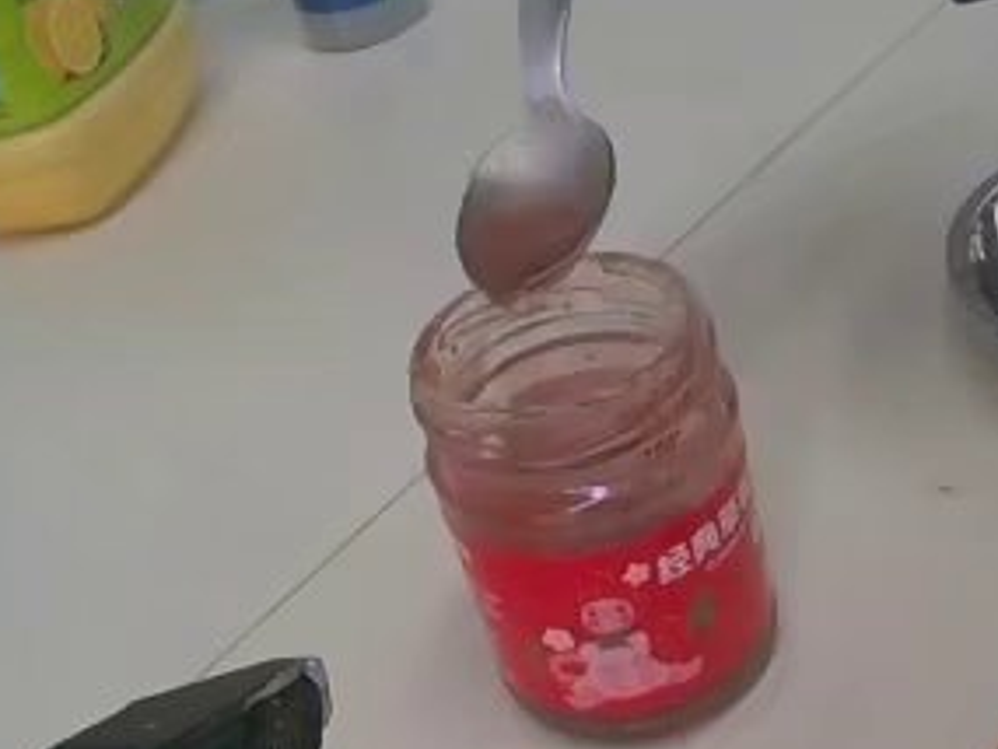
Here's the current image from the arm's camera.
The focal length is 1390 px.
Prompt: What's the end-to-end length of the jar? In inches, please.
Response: Probably 3.3 inches.

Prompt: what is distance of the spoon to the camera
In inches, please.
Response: 9.2 inches.

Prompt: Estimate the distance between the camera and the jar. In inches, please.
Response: Roughly 8.8 inches from the viewpoint.

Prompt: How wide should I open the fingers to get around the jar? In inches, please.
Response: I'd say 2.0 inches.

